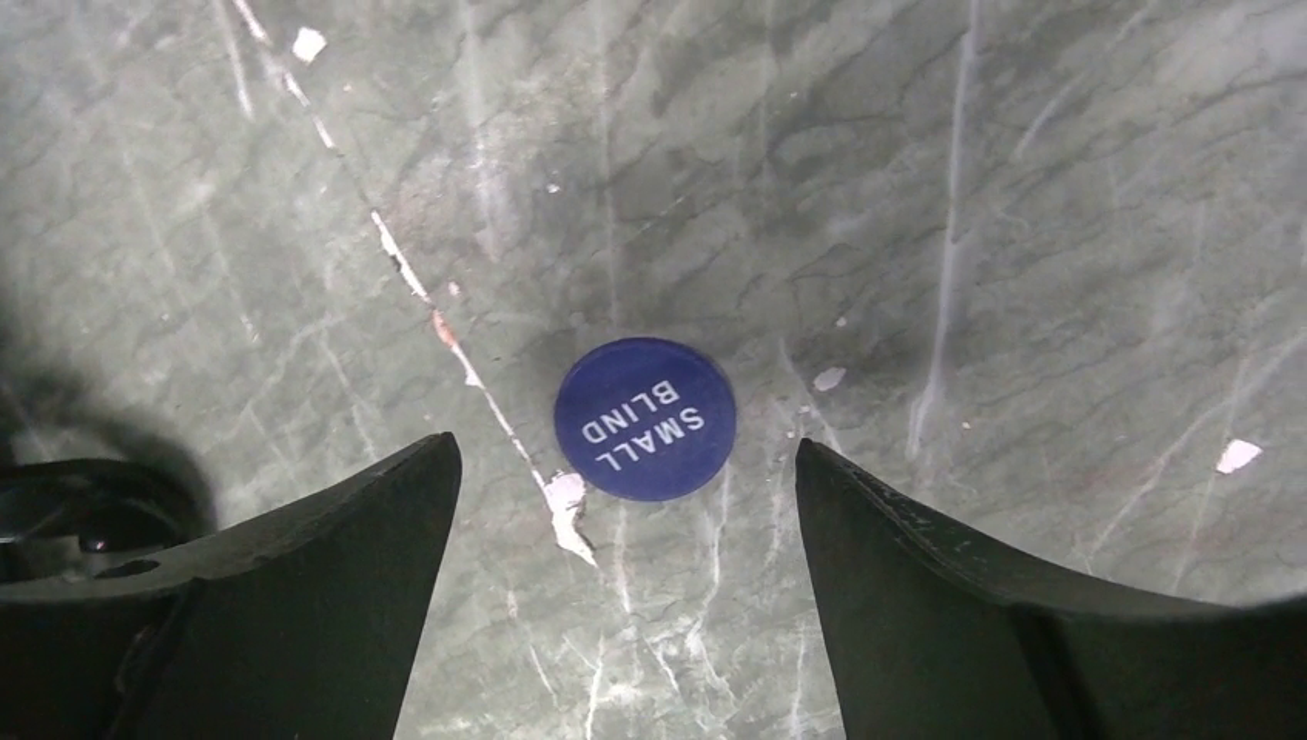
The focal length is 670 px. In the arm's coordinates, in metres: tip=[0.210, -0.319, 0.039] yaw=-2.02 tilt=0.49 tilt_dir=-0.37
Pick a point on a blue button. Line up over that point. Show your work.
Blue button: at (646, 401)
Going straight down, the gripper lands at: (632, 404)
Gap right in the image ≈ 0.003 m
Gap up in the image ≈ 0.000 m
Image right, in the arm's axes = (cos(yaw), sin(yaw)) = (cos(-2.02), sin(-2.02)) = (-0.434, -0.901)
Image up, in the arm's axes = (-sin(yaw), cos(yaw)) = (0.901, -0.434)
Move = gap right × image right + gap up × image up = 0.003 × (-0.434, -0.901) + 0.000 × (0.901, -0.434) = (-0.001, -0.003) m
Target = tip + move = (0.210, -0.319) + (-0.001, -0.003) = (0.209, -0.322) m
Length of the move = √((-0.001)² + (-0.003)²) = 0.003 m
Lined up before moving (within 0.02 m)? 0.003 < 0.02, so yes
